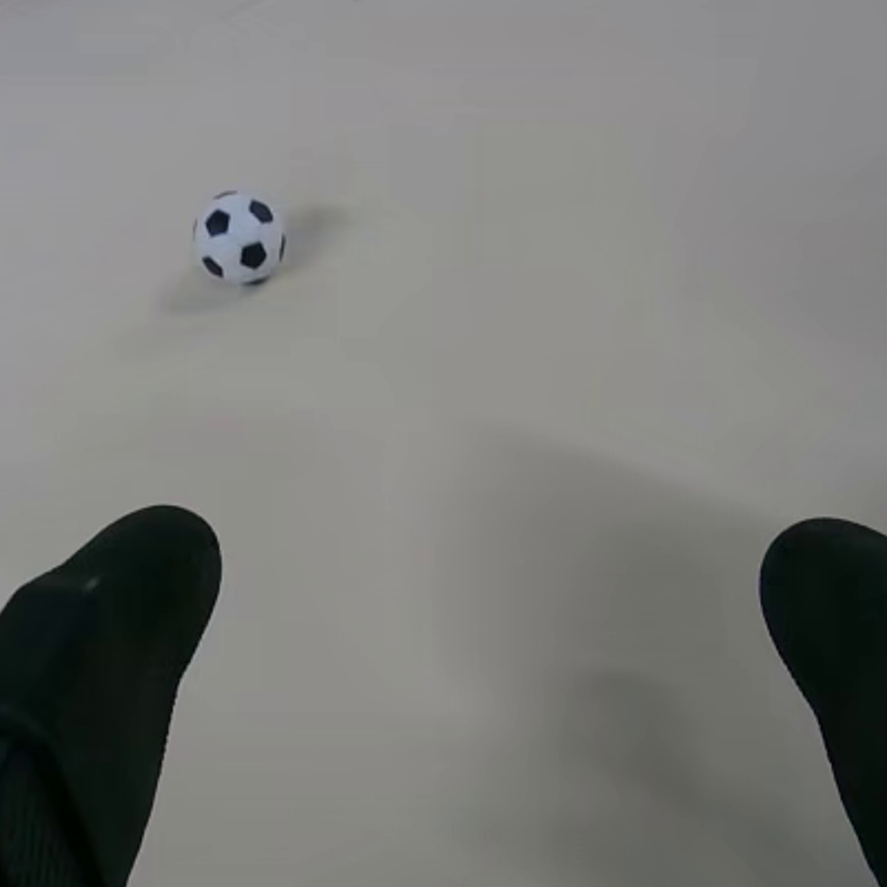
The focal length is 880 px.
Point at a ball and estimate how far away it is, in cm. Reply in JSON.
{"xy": [238, 236], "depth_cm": 24.5}
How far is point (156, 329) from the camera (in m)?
0.248
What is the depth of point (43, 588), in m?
0.076
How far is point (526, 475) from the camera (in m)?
0.166
